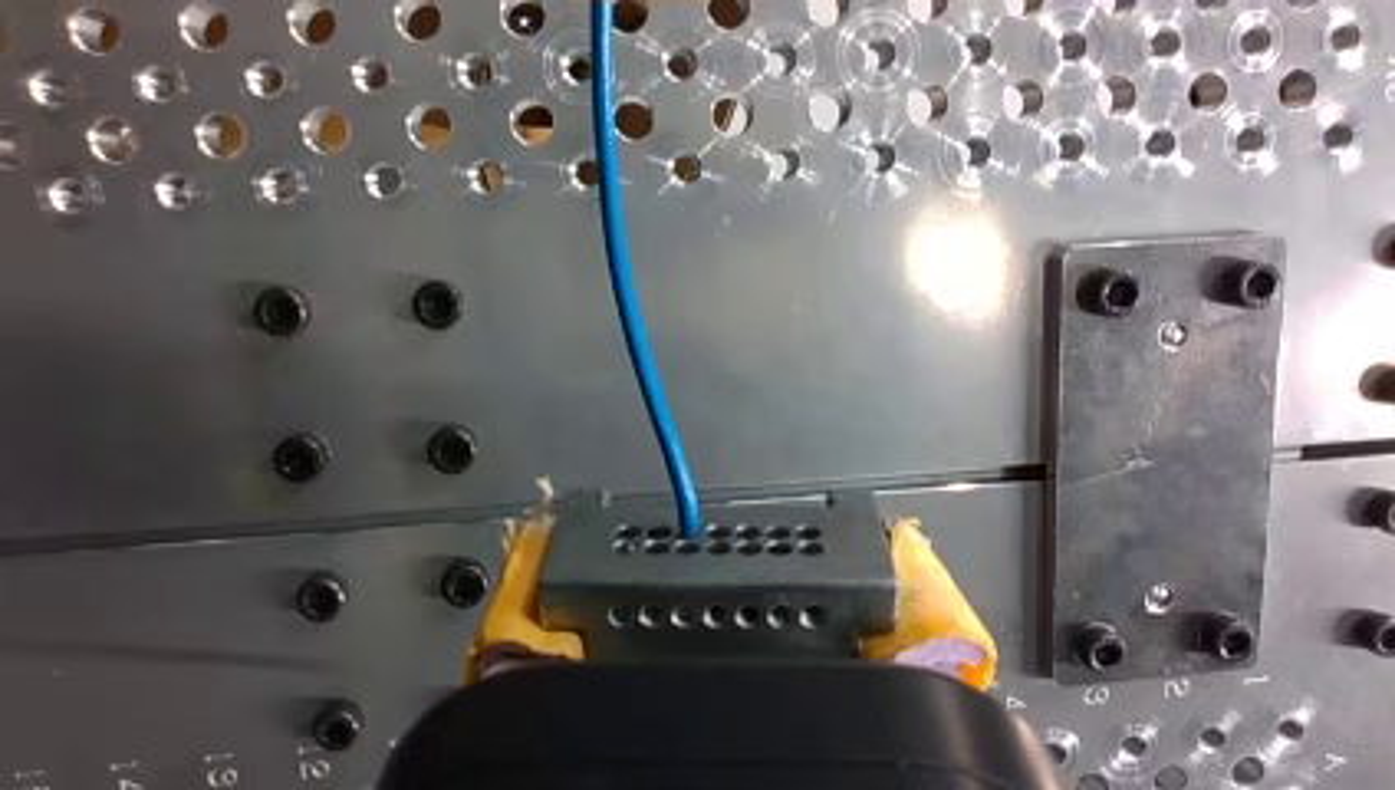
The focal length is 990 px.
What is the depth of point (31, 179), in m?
0.19
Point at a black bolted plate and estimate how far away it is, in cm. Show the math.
Location: (1169, 449)
Opposite edges: (1149, 676), (1165, 238)
Size in the image = sqrt((1165 - 1149)^2 + (676 - 238)^2) = 438 px
Real size ≈ 9.9 cm
Depth = focal length * real size / size in the image = 990 * 9.9 / 438 = 22.4 cm
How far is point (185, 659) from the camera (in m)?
0.21
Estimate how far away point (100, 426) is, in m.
0.20
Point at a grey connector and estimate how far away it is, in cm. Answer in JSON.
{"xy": [715, 577], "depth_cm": 11.2}
